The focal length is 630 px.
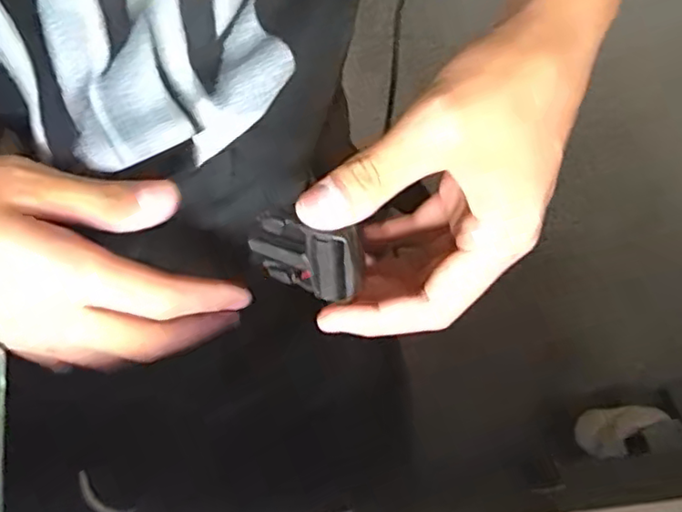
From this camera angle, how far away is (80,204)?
236 mm

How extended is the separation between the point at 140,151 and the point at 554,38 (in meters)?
0.169

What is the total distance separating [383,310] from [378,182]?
0.175 ft

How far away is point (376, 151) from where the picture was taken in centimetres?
23.3

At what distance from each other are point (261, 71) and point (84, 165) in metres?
0.086

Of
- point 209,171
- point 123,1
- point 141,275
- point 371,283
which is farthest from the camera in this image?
point 209,171

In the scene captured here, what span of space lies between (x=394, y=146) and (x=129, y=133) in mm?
111

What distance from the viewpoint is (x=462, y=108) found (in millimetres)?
226

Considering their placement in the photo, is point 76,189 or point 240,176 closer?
point 76,189

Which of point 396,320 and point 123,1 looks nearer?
point 123,1

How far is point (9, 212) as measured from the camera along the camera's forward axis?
0.709 ft

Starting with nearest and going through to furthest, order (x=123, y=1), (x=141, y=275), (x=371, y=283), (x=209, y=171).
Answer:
(x=123, y=1) → (x=141, y=275) → (x=371, y=283) → (x=209, y=171)

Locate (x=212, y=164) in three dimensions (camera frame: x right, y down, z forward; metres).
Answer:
(-0.064, -0.046, 0.311)

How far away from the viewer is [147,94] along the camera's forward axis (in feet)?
0.857

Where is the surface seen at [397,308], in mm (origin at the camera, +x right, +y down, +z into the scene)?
(23, 21, 253)

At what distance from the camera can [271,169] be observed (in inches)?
12.64

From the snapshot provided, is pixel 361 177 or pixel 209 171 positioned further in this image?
pixel 209 171

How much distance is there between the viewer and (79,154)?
9.76 inches

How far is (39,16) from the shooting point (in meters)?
0.220

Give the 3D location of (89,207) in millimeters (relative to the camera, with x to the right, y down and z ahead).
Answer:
(-98, -19, 238)

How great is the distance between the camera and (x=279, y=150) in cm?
32.0

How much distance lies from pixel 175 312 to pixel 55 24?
0.121m

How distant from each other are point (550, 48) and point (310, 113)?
124mm
